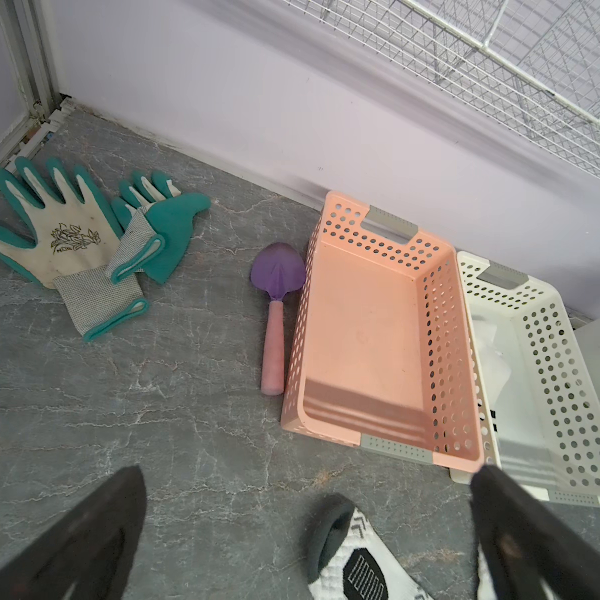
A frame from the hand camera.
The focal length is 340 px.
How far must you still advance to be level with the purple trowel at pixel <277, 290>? Around 31.5 cm forward.
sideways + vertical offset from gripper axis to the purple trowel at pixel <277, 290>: It's 2.9 cm left and 9.6 cm down in the gripper's frame.
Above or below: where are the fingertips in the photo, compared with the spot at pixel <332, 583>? In the photo, the fingertips are above the spot at pixel <332, 583>.
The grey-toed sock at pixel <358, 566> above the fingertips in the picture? No.
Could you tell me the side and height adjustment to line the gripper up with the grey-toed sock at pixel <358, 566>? Slide 5.4 cm right and 26.8 cm down.
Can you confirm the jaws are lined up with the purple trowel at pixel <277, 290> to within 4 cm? No
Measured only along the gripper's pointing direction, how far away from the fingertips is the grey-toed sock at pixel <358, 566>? Around 11.3 cm to go.
